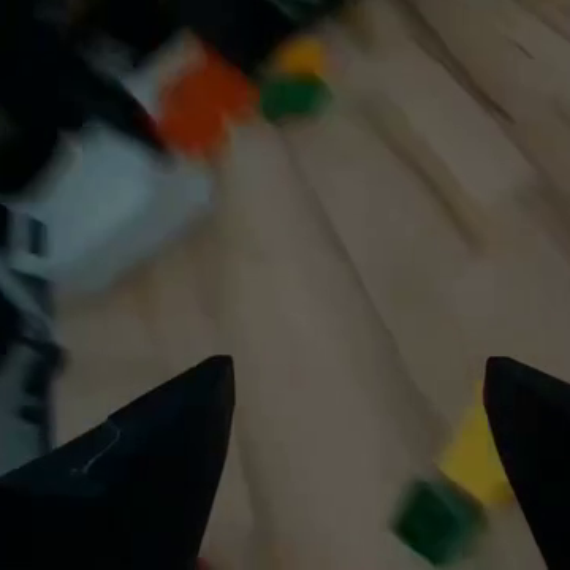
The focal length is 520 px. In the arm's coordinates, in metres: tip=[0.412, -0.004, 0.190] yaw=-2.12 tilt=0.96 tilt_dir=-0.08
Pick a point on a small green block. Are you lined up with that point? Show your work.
Small green block: at (439, 521)
Spot straight below the gripper: (550, 473)
Gap right in the picture ~ -0.053 m
Gap up in the picture ~ -0.022 m
Picture right, in the arm's axes = (cos(yaw), sin(yaw)) = (cos(-2.12), sin(-2.12)) = (-0.522, -0.853)
Picture up, in the arm's axes = (-sin(yaw), cos(yaw)) = (0.853, -0.522)
Move = gap right * picture right + gap up * picture up = -0.053 * (-0.522, -0.853) + (-0.022) * (0.853, -0.522) = (0.009, 0.057) m
New position = tip + move = (0.412, -0.004) + (0.009, 0.057) = (0.421, 0.053) m
Length of the move = sqrt(0.009**2 + 0.057**2) = 0.058 m
Lined up (within 0.02 m)? 0.058 >= 0.02, so no
